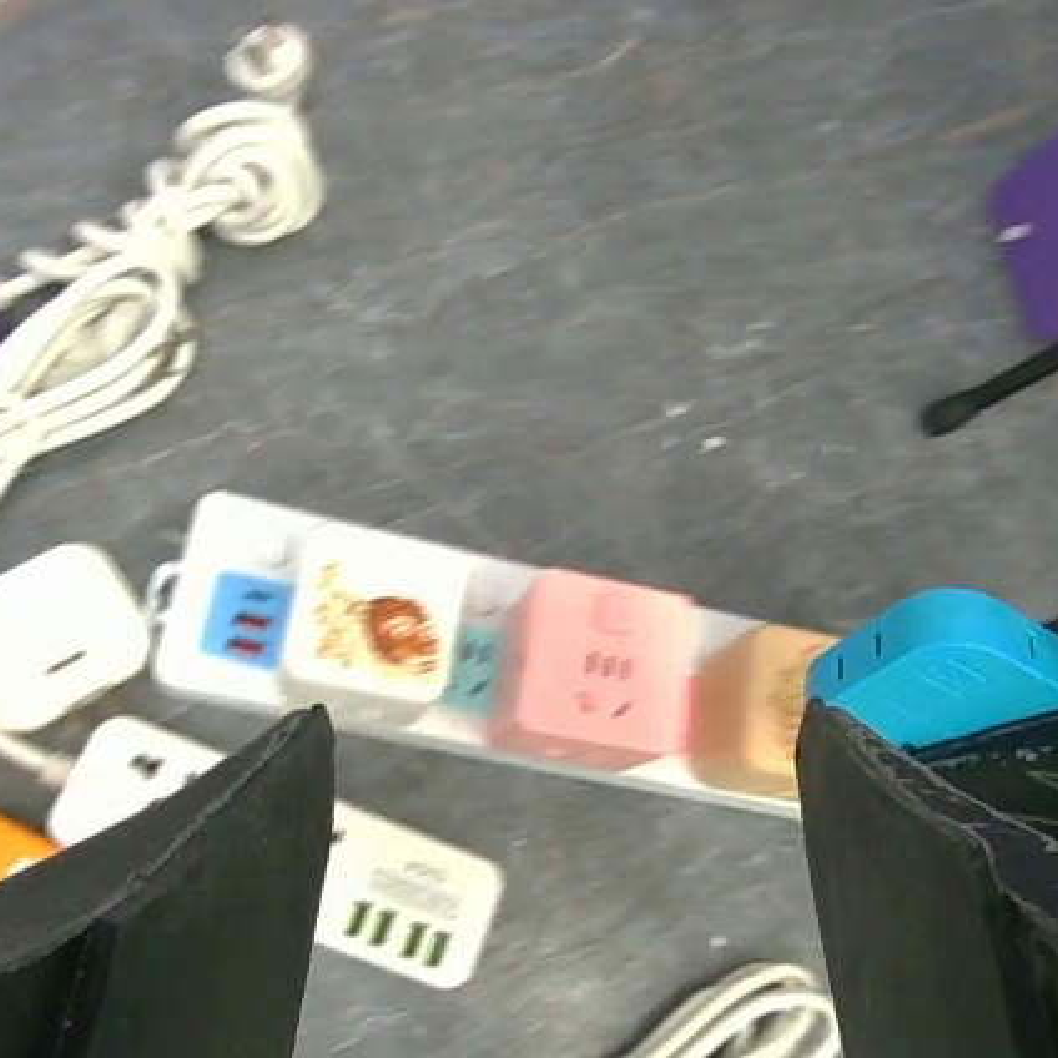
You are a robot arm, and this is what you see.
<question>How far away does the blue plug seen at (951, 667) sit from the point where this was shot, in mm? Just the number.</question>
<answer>240</answer>
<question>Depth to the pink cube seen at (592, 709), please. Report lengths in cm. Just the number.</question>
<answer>37.7</answer>
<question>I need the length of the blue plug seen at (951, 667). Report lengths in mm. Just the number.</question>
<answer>56</answer>
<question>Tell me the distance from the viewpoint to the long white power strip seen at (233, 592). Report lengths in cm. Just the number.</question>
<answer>40.9</answer>
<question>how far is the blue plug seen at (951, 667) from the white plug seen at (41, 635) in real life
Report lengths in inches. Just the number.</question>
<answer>12.8</answer>
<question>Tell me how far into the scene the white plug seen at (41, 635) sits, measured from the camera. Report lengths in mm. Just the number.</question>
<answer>400</answer>
